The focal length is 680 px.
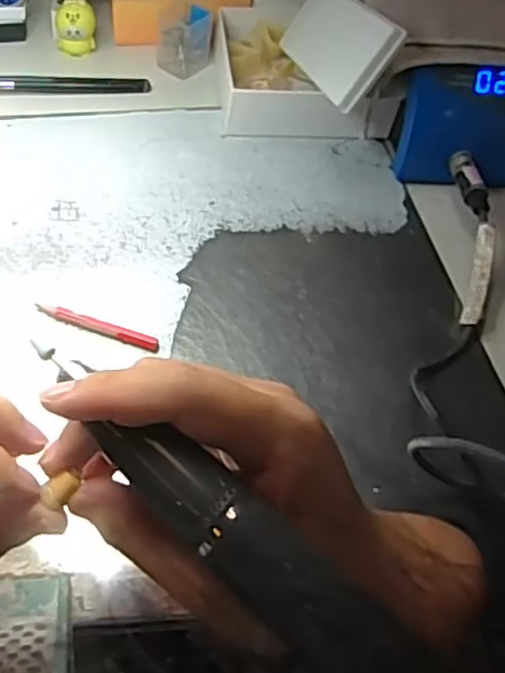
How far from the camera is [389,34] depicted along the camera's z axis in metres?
0.437

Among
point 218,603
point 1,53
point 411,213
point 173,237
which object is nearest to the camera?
point 218,603

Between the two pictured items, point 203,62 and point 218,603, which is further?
point 203,62

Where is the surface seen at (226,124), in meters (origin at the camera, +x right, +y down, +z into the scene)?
(-0.021, -0.162, 0.509)

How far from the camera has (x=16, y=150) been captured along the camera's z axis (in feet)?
1.556

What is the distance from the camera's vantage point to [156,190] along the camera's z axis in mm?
470

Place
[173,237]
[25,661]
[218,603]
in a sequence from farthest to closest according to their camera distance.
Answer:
[173,237], [25,661], [218,603]

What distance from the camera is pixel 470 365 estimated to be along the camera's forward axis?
1.385ft

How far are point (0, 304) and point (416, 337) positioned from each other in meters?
0.250

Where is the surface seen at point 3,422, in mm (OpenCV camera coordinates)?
(-89, 31, 235)

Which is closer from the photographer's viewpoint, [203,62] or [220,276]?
[220,276]

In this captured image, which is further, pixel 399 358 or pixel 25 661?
pixel 399 358

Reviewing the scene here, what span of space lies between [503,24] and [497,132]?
0.074 meters

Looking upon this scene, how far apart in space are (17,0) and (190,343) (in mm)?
365

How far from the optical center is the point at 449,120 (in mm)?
485

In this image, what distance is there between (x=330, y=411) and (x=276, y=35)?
337 millimetres

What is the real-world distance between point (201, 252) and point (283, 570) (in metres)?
0.269

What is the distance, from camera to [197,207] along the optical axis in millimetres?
466

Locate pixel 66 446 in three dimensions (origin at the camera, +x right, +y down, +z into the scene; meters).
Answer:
(-0.068, 0.040, 0.245)

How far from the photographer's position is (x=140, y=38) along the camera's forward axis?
0.568 metres

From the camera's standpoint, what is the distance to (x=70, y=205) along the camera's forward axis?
44.9 cm

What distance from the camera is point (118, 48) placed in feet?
1.864

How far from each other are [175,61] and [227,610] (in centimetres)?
46.1
